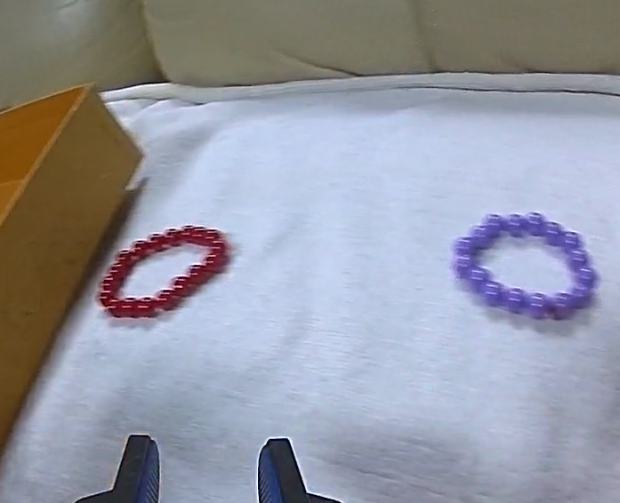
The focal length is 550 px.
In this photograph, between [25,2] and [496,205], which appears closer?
[496,205]

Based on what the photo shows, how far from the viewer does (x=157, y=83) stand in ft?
1.417

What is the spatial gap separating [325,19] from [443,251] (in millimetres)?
194

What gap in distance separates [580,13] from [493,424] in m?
0.249

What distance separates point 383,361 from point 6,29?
1.635 ft

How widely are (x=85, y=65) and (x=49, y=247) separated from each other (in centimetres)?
27.7

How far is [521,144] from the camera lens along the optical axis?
27.3 cm

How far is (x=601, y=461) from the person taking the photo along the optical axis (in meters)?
0.155

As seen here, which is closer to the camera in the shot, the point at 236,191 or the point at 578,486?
the point at 578,486

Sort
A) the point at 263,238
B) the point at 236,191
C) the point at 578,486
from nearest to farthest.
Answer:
the point at 578,486, the point at 263,238, the point at 236,191

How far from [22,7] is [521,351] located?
52.7 centimetres

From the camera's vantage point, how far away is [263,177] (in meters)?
0.304

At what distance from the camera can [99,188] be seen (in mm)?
291

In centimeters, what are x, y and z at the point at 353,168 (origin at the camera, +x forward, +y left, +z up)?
(29.1, -2.4, 4.4)

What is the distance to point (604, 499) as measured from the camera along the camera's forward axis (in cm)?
14.6

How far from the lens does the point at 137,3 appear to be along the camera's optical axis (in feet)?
1.452

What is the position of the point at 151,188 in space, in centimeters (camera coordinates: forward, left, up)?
(32.6, 9.6, 4.0)

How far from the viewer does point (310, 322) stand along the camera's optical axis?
8.75 inches

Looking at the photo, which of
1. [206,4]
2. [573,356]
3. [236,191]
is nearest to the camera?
[573,356]

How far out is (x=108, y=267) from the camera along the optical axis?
0.283m

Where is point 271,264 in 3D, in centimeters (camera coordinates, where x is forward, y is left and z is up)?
(25.1, 1.8, -0.6)

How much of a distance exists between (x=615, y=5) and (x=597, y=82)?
0.050 m
